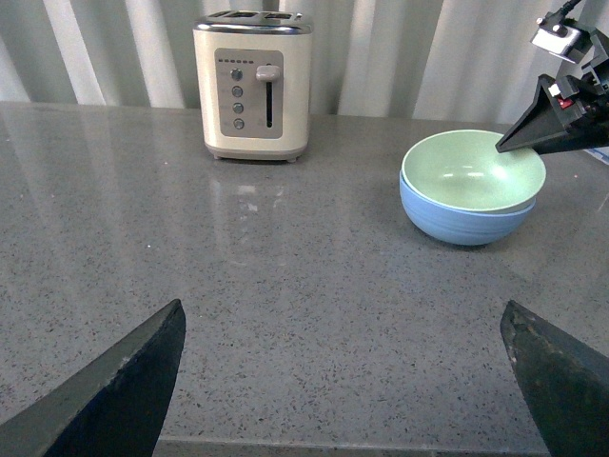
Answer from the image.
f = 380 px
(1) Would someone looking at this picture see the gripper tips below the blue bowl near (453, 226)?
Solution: yes
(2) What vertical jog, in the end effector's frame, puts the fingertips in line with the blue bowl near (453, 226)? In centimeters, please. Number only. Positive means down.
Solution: 10.0
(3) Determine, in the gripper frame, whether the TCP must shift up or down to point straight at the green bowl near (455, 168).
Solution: down
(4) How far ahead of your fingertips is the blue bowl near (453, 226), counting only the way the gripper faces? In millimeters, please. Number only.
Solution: 231
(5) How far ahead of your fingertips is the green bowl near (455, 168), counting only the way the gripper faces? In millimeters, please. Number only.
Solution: 341
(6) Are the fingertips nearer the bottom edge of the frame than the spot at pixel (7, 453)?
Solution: no
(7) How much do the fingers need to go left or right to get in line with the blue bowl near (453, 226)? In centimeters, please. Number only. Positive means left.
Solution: -13.0
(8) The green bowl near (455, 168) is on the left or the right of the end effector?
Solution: right
